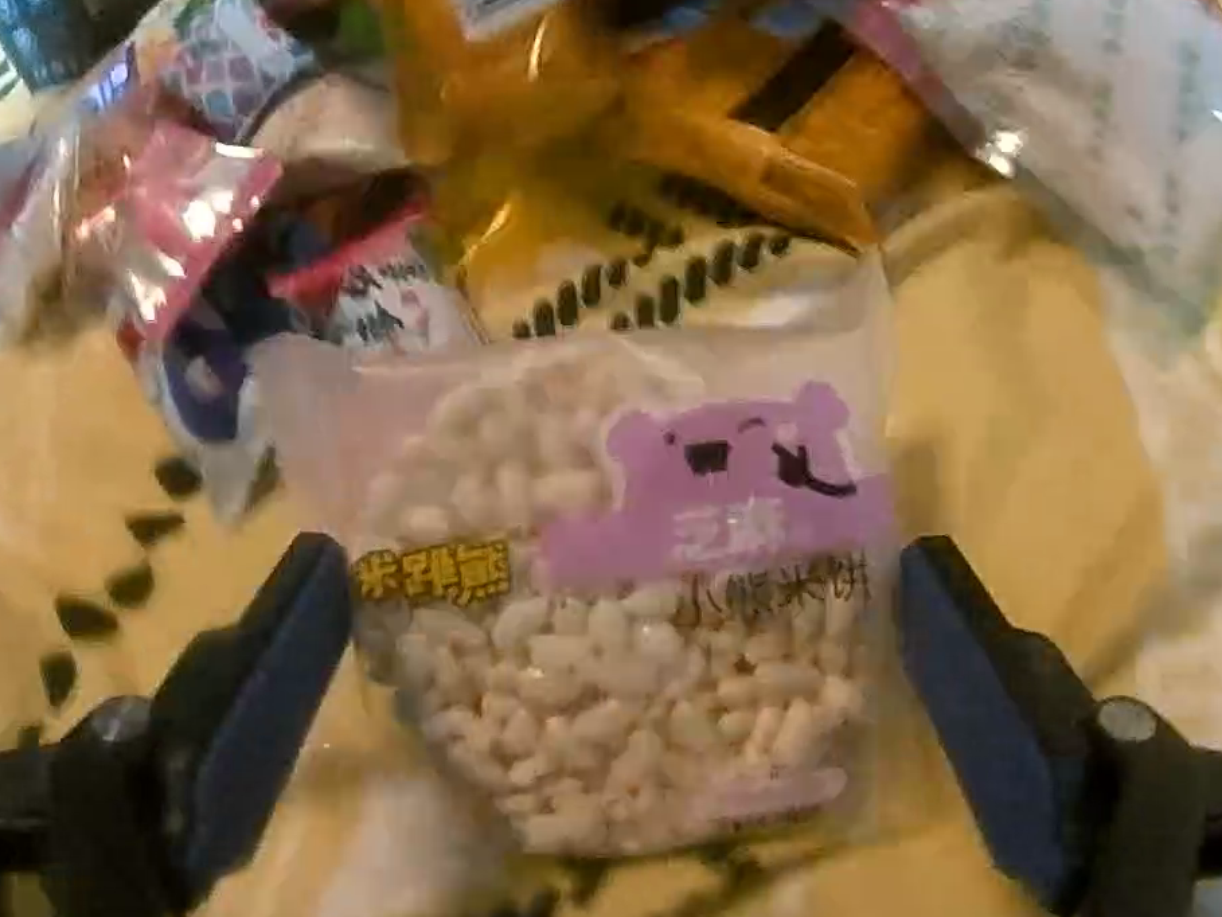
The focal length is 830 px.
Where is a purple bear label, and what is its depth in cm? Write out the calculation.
Pixel: (721, 483)
Edge pixels: (697, 406), (723, 568)
Span in the image = sqrt((723 - 697)^2 + (568 - 406)^2) = 164 px
True span ≈ 2.2 cm
Distance from the camera = focal length * true span / span in the image = 830 * 2.2 / 164 = 11.1 cm
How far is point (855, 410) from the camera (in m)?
0.110
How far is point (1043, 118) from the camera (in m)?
0.153
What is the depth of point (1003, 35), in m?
0.155
